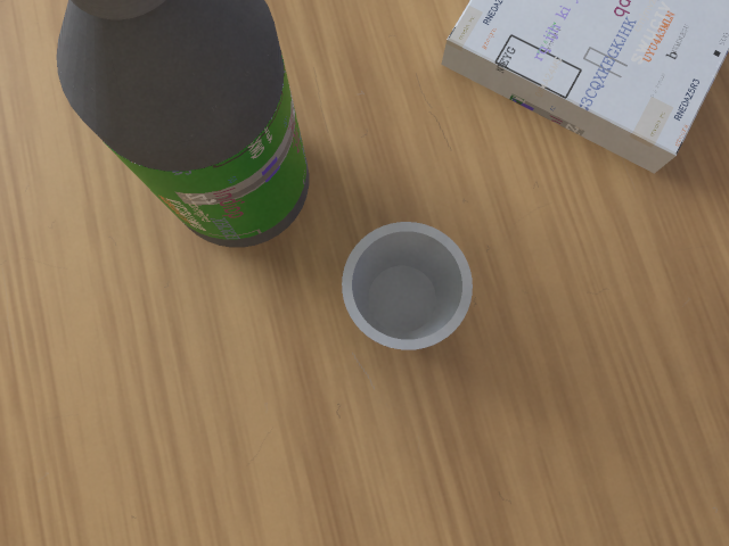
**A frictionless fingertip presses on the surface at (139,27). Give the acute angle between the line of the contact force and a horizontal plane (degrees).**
31°

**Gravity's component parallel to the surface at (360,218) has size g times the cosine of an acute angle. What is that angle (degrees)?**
90°

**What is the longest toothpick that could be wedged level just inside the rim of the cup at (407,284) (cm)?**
4 centimeters

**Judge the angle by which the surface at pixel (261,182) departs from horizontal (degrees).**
90°

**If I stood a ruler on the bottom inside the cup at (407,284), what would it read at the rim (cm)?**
3 centimeters

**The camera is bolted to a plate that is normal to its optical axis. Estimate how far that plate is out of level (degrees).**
12°

